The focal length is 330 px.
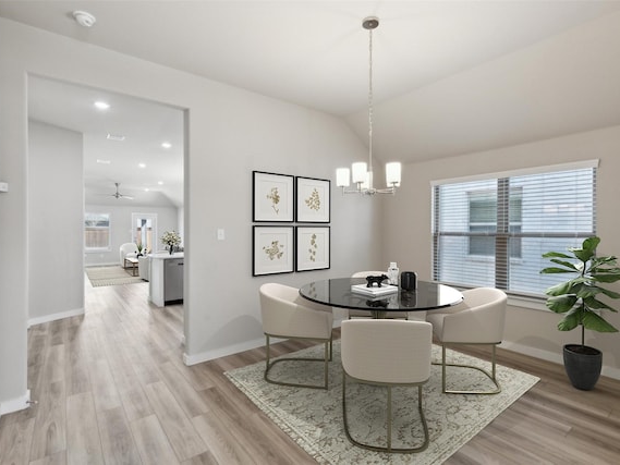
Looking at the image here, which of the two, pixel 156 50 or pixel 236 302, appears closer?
pixel 156 50

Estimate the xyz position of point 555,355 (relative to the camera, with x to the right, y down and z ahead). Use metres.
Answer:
(2.46, 1.24, 3.31)

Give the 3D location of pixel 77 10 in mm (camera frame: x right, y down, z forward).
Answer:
(-1628, -1560, 2362)

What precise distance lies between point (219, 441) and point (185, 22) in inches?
115

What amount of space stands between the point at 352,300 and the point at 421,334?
2.20 feet

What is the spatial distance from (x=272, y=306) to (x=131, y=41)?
8.15 feet

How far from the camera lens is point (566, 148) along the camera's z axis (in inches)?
129

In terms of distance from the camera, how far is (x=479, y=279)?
13.4 feet

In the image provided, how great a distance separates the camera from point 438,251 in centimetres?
449

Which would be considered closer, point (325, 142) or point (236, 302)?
point (236, 302)

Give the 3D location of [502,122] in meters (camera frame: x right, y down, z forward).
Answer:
(2.03, -1.16, 3.48)

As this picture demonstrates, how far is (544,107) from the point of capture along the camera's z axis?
3.13 m

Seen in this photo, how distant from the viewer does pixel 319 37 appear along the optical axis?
105 inches

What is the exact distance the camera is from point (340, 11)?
7.71 ft

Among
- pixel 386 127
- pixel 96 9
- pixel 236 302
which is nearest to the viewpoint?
pixel 96 9

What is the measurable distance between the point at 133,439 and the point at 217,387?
2.52 ft

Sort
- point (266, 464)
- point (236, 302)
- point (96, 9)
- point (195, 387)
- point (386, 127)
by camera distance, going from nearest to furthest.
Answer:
point (266, 464) < point (96, 9) < point (195, 387) < point (236, 302) < point (386, 127)

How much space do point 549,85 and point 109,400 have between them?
4556 mm

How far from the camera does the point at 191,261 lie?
10.9ft

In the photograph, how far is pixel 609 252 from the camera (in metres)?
3.03

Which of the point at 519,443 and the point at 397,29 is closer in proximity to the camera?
the point at 519,443

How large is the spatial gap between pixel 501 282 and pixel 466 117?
1.93 m

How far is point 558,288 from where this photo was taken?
282 centimetres
